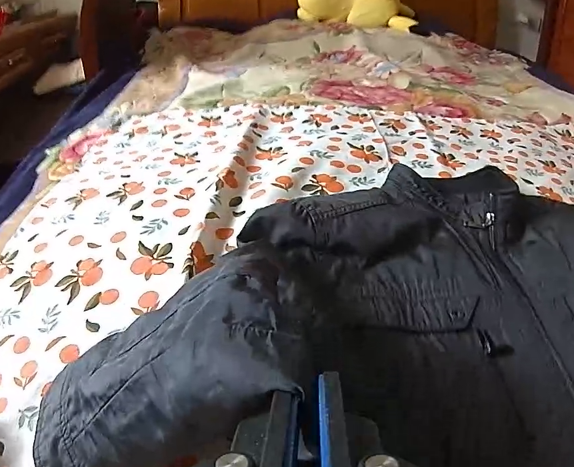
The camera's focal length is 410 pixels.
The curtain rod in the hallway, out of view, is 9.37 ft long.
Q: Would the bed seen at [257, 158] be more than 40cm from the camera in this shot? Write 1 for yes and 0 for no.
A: 1
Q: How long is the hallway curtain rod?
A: 9.37 ft
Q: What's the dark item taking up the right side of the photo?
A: A black jacket
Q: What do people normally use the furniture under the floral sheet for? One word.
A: Sleeping
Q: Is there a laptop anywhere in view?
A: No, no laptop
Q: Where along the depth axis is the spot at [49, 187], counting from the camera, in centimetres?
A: 53.8cm
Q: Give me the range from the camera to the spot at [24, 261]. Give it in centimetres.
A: 38.9cm
